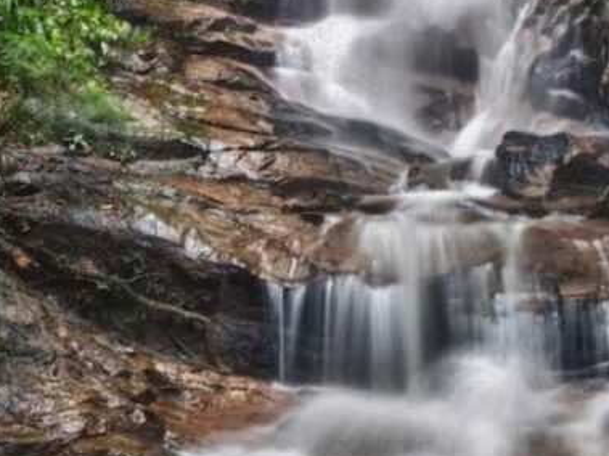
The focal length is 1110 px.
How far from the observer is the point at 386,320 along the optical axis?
286 inches

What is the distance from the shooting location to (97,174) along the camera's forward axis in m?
7.75

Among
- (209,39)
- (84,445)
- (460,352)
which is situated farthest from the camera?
(209,39)

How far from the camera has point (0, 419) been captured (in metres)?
5.62

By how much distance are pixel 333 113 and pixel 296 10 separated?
1.96m

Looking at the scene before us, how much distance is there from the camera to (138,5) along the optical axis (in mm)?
10563

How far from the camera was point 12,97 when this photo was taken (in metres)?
6.83

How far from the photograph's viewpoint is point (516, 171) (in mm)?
9024

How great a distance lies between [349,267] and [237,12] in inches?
187

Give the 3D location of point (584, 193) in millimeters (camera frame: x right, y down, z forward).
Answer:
(2104, -266, 8639)

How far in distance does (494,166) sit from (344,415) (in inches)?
123

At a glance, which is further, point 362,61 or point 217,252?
point 362,61

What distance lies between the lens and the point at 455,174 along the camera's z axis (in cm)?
920

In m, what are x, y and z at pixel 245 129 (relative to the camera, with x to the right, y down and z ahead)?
(-0.49, -0.81, 9.05)

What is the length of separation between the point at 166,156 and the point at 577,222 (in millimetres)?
3047

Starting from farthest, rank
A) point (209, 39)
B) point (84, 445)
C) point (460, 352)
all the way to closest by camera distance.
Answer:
point (209, 39)
point (460, 352)
point (84, 445)

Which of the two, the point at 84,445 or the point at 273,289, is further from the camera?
the point at 273,289

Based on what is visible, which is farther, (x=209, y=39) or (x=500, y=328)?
(x=209, y=39)

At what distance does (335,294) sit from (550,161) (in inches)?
102

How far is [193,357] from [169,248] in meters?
0.75

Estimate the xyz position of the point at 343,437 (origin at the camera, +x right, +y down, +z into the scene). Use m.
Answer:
(0.21, 1.20, 6.46)

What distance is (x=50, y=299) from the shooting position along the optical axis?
6928mm

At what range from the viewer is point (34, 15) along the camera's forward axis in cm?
608
